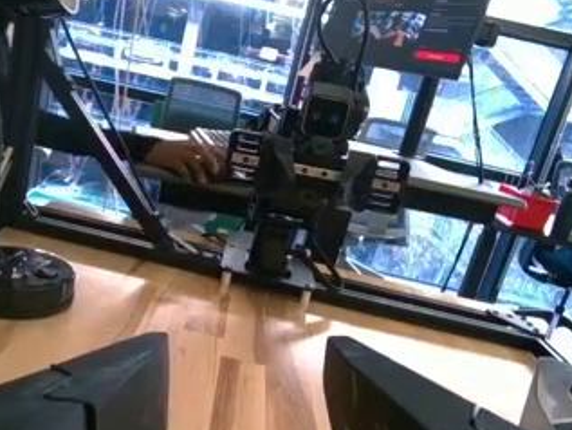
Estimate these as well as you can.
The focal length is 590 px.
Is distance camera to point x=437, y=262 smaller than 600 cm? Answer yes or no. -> yes
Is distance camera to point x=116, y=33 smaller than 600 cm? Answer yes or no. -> yes
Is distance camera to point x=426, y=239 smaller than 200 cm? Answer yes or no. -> no
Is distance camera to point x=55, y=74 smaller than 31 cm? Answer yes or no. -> no
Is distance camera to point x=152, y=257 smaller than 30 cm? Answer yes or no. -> no
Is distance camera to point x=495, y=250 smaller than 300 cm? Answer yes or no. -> no
